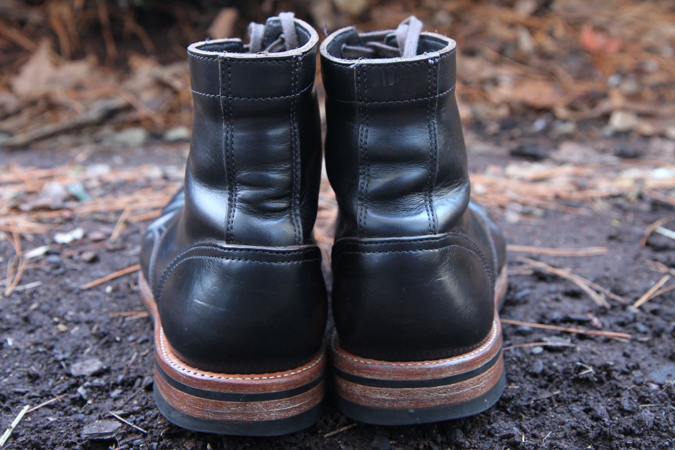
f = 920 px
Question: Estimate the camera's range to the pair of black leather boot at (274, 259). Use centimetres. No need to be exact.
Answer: Approx. 40 centimetres.

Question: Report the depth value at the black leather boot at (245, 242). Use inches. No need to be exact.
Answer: Approx. 16 inches.

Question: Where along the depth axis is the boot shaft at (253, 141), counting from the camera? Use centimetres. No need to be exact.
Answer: Approx. 40 centimetres.

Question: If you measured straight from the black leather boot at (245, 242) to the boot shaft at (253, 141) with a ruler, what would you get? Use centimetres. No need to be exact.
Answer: Approx. 4 centimetres.

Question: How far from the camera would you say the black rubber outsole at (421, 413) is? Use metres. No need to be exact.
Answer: Approx. 0.42 metres.

